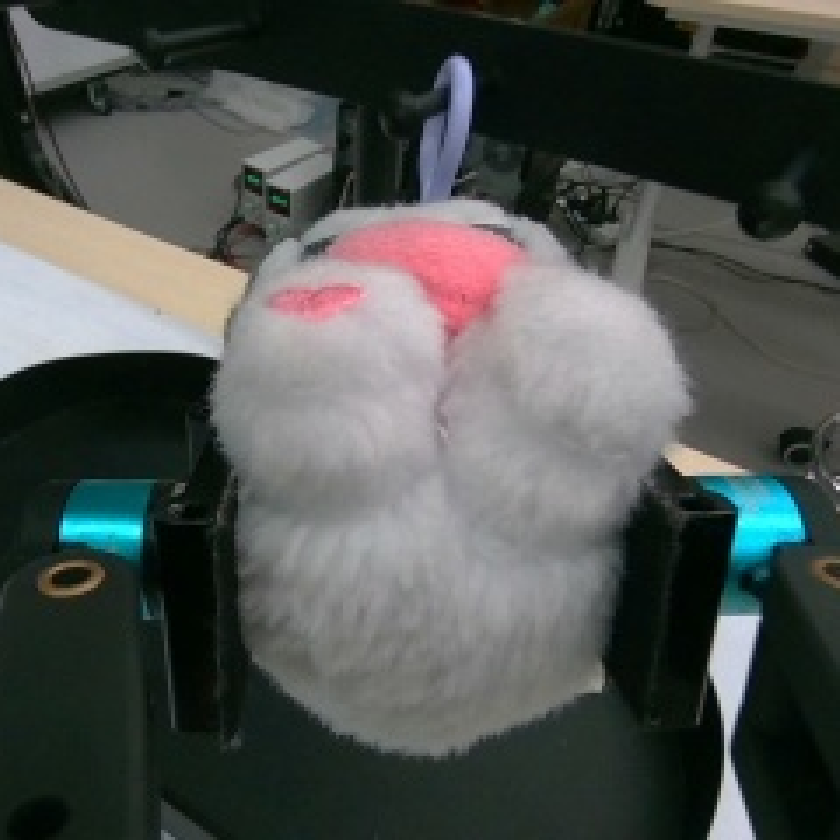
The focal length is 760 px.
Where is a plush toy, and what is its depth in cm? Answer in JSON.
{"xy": [449, 397], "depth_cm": 8.2}
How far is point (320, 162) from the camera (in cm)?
180.2
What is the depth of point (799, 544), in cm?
7.5
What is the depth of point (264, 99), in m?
2.574
